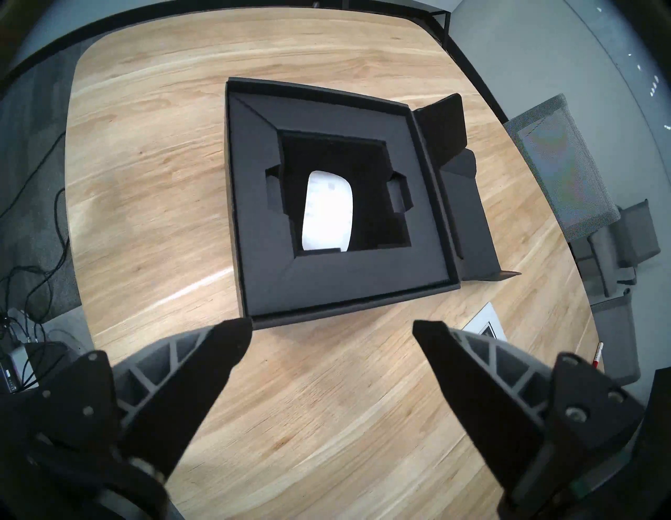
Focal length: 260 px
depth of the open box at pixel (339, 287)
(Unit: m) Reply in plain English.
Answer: 0.214m from the camera.
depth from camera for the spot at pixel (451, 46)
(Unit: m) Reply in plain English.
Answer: Roughly 2.049m from the viewpoint.
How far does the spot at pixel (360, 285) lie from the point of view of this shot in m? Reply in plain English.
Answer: I'd say 0.222m.
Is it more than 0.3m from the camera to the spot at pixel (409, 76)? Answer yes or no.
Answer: Yes
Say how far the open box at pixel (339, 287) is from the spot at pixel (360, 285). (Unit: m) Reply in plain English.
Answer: It comes to 0.020m.
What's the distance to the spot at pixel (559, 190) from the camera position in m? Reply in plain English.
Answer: It's 0.717m away.
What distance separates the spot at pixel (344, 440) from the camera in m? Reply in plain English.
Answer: I'd estimate 0.320m.
